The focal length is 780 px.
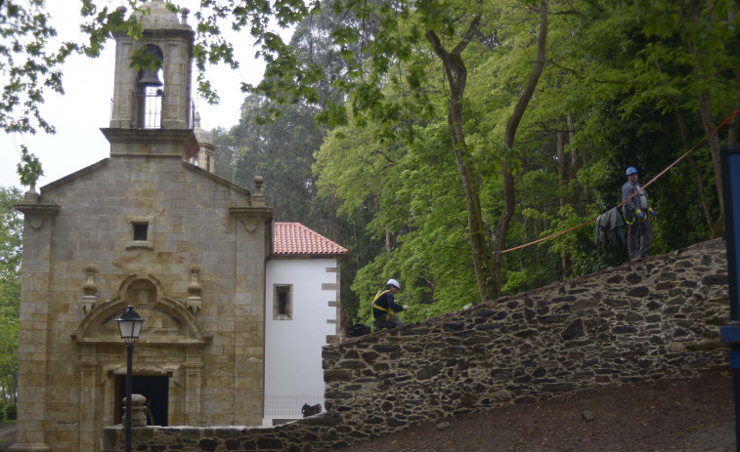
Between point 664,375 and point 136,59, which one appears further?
point 664,375

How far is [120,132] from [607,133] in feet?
36.8

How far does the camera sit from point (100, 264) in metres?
18.5

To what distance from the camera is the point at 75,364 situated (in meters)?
18.0

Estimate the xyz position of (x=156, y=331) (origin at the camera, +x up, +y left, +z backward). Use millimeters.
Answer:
(-2464, 4974, -18203)

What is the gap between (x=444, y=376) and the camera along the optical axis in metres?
12.0

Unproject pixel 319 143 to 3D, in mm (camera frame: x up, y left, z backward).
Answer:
(4861, 2974, -45625)

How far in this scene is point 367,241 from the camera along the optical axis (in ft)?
132

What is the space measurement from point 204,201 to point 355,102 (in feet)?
32.0

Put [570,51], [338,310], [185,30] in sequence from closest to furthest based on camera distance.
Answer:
[570,51] < [185,30] < [338,310]

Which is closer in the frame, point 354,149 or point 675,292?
point 675,292

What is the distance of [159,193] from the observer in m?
18.8

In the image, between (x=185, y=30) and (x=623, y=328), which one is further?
(x=185, y=30)

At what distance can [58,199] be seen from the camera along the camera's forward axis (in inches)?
737

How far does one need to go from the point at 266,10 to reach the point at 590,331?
6.54 meters

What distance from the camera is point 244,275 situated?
18578 millimetres

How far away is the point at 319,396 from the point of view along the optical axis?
2150 cm

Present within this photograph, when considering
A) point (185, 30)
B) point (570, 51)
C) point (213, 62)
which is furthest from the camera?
point (185, 30)

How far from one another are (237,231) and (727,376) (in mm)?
11610

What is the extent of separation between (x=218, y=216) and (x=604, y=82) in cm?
957

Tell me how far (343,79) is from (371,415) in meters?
5.26

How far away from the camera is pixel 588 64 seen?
16469 millimetres

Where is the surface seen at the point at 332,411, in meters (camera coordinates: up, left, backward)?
(-2.91, 0.58, -12.23)
